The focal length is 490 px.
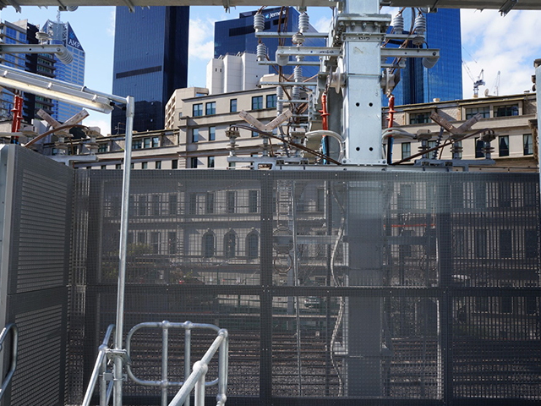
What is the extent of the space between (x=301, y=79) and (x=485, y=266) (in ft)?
41.8

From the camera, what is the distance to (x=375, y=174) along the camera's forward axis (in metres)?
6.61

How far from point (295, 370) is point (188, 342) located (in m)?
1.57

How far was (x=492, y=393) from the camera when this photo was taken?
6.43 metres

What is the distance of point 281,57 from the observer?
1024 centimetres

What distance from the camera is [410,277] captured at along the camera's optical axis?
6517 mm

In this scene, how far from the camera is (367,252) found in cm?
650

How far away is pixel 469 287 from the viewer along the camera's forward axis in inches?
256

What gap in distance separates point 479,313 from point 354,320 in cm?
168

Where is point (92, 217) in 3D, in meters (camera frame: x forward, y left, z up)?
(6.88, 2.47, -0.21)

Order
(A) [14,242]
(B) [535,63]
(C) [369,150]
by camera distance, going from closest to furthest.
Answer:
1. (A) [14,242]
2. (C) [369,150]
3. (B) [535,63]

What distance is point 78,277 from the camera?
22.5 feet

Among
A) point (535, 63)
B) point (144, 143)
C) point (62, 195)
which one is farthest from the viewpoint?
point (144, 143)

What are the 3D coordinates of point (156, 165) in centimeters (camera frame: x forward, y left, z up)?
(7492, 1722, 570)

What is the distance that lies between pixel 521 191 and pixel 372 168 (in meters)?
2.05

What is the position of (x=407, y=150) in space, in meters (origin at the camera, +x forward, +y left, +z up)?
(61.76, -17.20, 6.55)

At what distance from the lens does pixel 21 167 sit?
5.71 metres

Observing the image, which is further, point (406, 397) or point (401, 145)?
point (401, 145)

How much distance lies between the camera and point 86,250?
22.6 ft

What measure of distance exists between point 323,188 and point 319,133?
6.58 feet

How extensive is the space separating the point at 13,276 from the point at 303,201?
3.58m

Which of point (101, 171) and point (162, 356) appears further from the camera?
point (101, 171)

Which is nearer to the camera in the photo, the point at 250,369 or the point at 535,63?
the point at 250,369
